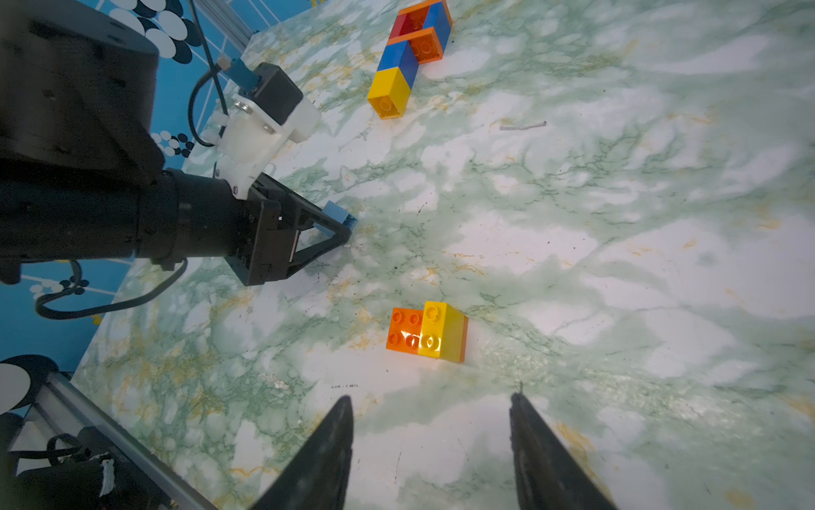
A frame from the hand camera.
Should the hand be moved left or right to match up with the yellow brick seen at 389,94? left
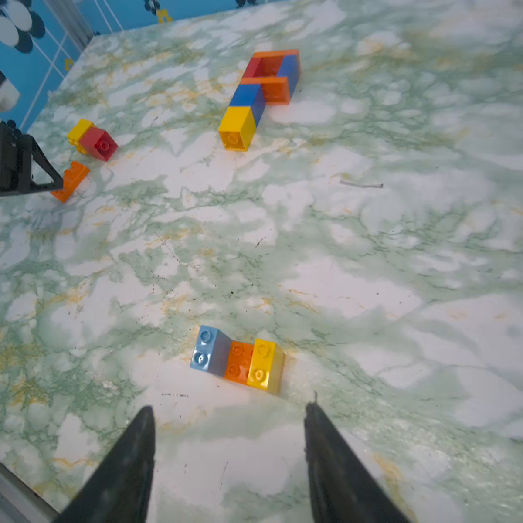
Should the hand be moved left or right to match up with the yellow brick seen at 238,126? right
